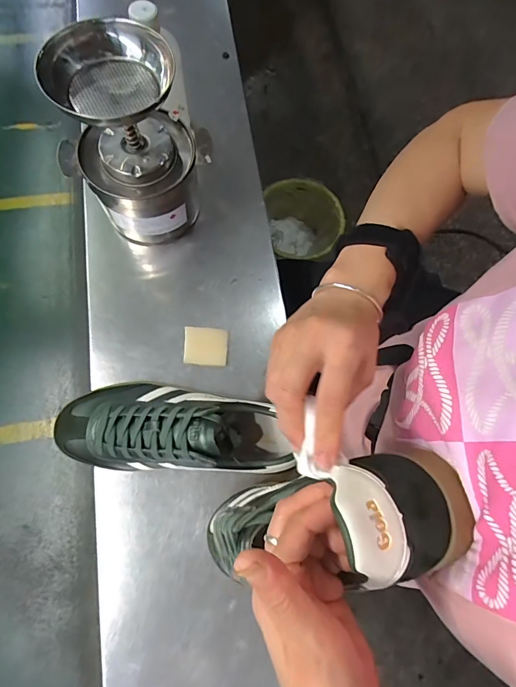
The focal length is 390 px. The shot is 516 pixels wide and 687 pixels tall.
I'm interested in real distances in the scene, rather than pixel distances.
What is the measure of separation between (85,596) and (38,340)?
13.21 inches

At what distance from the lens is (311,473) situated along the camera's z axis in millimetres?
266

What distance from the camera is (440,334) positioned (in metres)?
0.30

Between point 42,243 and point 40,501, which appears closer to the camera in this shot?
point 40,501

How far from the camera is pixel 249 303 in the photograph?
56.4cm

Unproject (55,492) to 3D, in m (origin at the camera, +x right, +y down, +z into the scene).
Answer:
(-0.260, 0.191, 0.513)

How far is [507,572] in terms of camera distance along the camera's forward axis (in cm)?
22.7

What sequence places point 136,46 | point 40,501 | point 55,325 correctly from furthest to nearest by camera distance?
1. point 55,325
2. point 40,501
3. point 136,46

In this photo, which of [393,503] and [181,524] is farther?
[181,524]

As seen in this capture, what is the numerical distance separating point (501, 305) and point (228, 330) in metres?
0.35

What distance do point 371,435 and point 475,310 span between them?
0.21m

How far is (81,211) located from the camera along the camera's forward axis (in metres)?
0.60

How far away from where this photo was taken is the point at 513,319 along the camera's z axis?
0.25m

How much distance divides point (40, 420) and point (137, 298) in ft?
0.68

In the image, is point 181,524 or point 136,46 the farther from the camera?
point 181,524

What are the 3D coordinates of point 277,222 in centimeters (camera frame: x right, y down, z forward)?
(6.7, -43.4, 139.0)

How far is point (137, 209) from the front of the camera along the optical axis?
49.5 centimetres

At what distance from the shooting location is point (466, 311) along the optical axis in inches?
11.02

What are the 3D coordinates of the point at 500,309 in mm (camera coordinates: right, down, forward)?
(159, -23, 258)

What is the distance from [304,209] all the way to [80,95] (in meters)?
1.08

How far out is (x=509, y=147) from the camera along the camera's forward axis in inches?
11.76

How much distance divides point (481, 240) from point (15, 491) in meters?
0.70

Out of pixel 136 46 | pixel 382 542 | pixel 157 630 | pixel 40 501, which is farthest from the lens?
pixel 40 501
